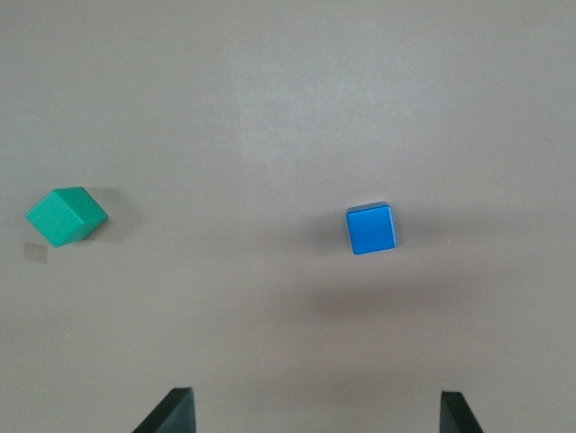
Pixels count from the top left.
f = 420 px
Viewing this photo upside down, on which side of the blue block near <371, 221> does the green cube near <68, 213> appear: left or right?
Right
Compared with the blue block near <371, 221>, which side edge of the frame is the green cube near <68, 213> closer to, right or left?
Left
